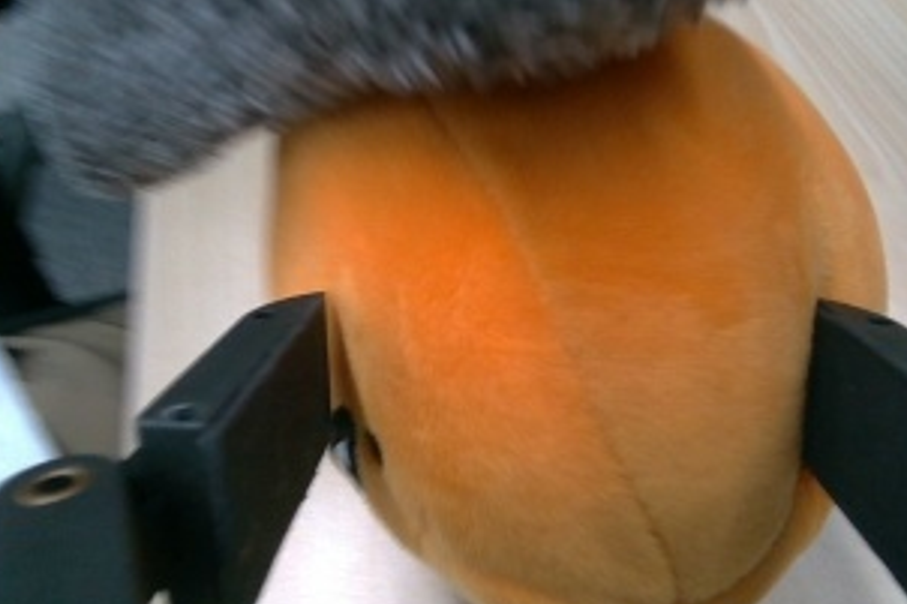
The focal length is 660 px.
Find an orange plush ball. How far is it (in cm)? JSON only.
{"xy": [572, 241], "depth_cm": 8.1}
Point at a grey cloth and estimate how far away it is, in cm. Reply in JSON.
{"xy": [160, 52], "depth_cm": 9.5}
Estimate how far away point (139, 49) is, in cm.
9.7
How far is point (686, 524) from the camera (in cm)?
8.0
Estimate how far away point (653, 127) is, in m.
0.09
